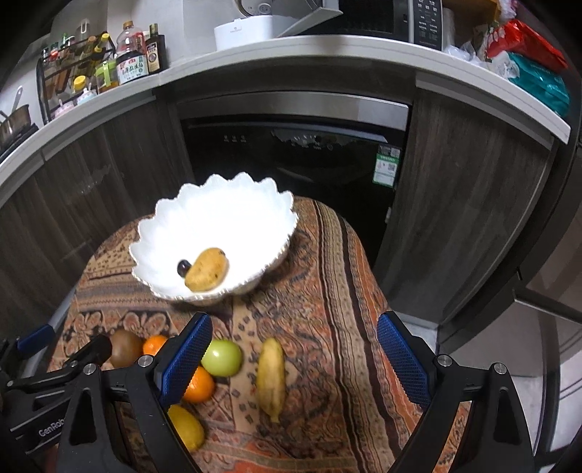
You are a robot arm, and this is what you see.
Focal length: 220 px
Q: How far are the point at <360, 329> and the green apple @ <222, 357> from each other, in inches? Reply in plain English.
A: The 3D distance between the point at <360, 329> and the green apple @ <222, 357> comes to 6.8 inches.
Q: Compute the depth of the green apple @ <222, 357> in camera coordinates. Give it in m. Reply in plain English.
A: From the lens, the green apple @ <222, 357> is about 0.215 metres away.
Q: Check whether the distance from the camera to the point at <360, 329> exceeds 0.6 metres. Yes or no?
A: No.
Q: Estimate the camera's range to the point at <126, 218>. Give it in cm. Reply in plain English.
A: From the viewpoint of this photo, the point at <126, 218> is 50.6 centimetres away.
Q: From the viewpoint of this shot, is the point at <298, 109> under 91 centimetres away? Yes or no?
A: Yes.
